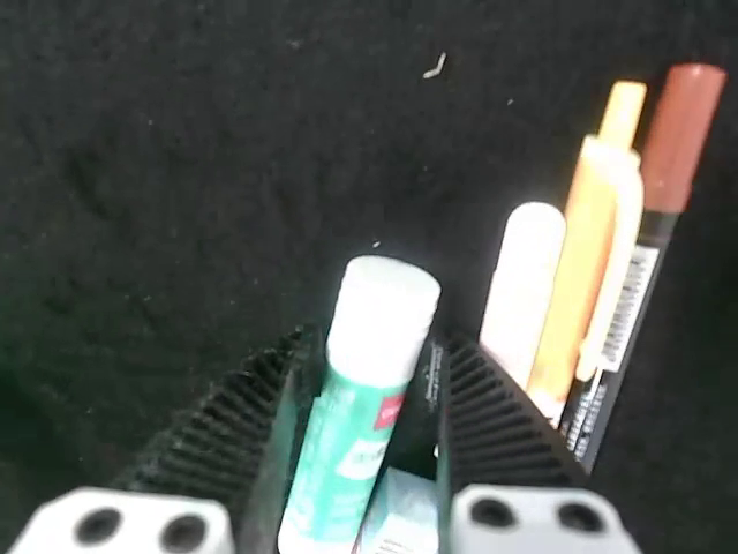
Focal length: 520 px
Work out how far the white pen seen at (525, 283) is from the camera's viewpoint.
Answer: 4.4 inches
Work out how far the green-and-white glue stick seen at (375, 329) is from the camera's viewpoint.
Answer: 4.3 inches
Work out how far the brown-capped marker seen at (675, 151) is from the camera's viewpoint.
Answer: 4.1 inches
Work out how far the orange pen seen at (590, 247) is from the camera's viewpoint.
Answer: 4.4 inches
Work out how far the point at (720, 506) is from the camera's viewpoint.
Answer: 5.7 inches
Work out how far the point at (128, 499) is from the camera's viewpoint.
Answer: 3.1 inches
